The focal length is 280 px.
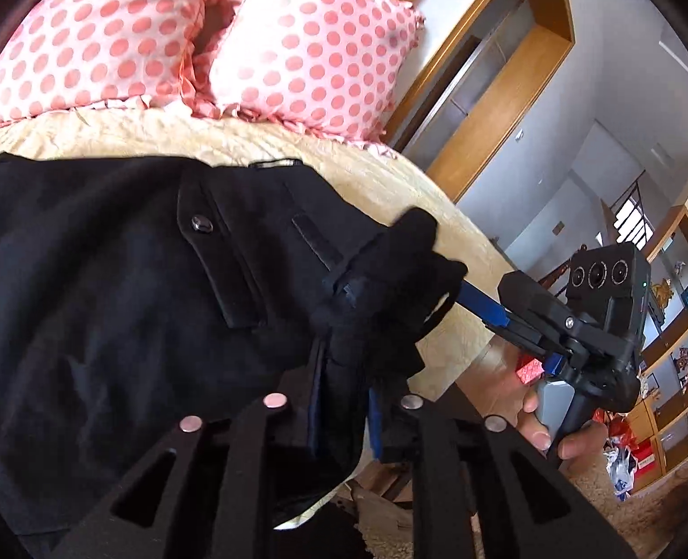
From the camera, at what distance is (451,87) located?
3.833 feet

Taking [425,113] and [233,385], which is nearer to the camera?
[233,385]

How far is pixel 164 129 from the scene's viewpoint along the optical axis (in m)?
0.25

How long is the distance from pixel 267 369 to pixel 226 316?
0.03m

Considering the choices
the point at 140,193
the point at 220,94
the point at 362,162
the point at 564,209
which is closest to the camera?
the point at 140,193

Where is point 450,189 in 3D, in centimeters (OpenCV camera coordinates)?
(71.3, -60.3, 168.3)

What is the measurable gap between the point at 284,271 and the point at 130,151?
0.760 feet

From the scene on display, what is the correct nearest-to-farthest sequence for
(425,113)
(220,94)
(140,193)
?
(140,193), (220,94), (425,113)

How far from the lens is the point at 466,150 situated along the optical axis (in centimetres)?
149.7

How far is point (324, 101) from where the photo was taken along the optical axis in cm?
41.9

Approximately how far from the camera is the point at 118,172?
0.458 feet

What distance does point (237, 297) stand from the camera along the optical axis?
133 mm

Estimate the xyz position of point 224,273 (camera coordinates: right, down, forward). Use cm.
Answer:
(-6.4, -0.3, 13.7)

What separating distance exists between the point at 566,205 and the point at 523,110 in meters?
2.85

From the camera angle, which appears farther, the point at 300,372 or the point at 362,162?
the point at 362,162

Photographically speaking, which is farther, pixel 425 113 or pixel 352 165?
pixel 425 113

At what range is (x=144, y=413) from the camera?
8.6 centimetres

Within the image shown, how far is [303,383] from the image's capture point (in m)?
0.09

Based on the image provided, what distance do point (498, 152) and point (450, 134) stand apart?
1.259 ft

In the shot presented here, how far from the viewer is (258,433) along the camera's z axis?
0.201 feet

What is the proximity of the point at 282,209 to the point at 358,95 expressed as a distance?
0.40 meters

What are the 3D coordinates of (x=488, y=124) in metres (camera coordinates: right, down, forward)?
(0.879, -0.942, 1.310)

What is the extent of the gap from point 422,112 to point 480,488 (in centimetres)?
167.9
